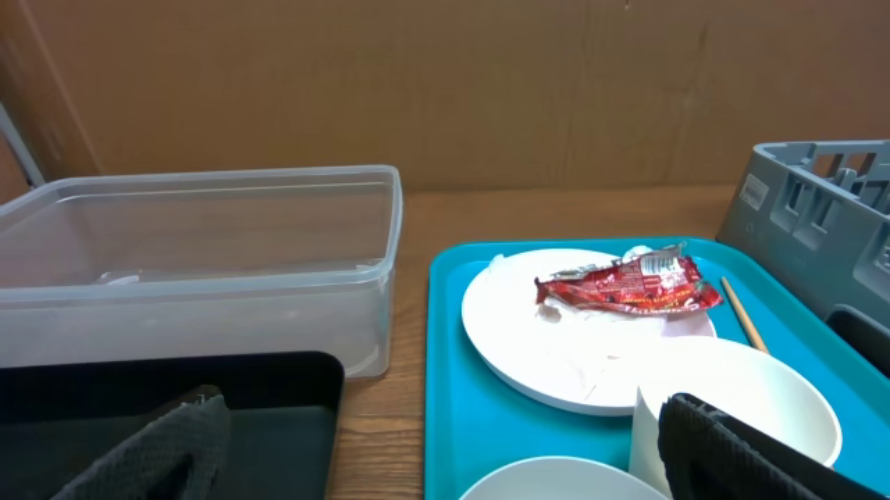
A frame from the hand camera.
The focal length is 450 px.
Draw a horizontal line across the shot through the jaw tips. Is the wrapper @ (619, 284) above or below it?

above

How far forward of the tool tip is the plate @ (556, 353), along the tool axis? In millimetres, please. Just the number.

197

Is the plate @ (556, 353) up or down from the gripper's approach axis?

down

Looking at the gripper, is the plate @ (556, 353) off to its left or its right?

right

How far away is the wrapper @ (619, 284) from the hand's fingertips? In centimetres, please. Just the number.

28.4

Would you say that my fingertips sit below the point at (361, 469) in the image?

no

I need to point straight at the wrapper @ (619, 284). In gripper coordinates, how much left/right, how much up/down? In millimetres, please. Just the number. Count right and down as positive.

133, 102

